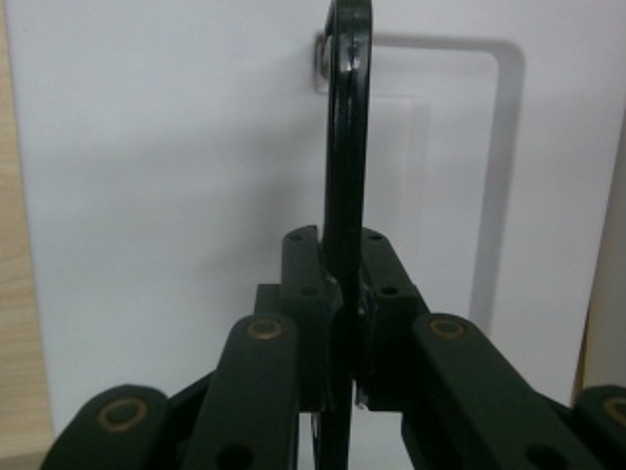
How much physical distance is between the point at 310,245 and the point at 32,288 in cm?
10.7

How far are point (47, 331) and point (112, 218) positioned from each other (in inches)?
1.94

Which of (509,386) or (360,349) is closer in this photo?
(509,386)

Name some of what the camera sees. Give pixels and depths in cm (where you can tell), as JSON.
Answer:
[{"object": "thin black handle", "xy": [347, 118]}, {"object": "lid", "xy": [169, 196], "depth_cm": 14.2}]

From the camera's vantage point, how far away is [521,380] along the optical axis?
0.06 m

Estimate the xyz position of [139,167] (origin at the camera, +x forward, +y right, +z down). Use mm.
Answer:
(138, -58, -23)

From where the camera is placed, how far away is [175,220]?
0.14 metres

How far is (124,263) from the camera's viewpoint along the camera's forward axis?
145mm

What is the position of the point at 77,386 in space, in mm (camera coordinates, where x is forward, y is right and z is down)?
(153, -89, 57)

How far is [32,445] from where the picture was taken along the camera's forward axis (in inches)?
6.15

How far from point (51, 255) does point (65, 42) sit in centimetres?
7.0

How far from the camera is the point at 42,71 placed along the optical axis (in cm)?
12.7

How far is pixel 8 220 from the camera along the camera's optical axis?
13.7 cm

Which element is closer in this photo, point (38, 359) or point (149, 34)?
point (149, 34)

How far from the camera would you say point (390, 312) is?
0.08 meters

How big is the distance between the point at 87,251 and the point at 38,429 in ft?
0.24

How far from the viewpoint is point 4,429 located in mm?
154
